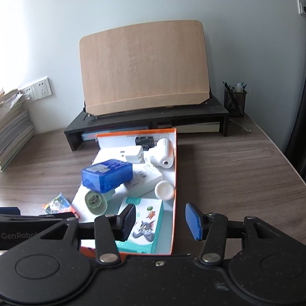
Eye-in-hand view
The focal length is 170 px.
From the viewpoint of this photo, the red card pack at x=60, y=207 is 31 centimetres away.
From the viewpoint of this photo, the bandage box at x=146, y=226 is 25 centimetres away.
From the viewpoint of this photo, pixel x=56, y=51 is 54 centimetres away.
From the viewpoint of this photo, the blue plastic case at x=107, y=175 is 28 centimetres away.
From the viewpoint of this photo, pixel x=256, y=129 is 51 centimetres away.
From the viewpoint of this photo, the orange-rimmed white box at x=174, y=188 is 28 centimetres away.
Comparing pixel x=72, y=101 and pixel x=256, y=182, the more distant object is pixel x=72, y=101.
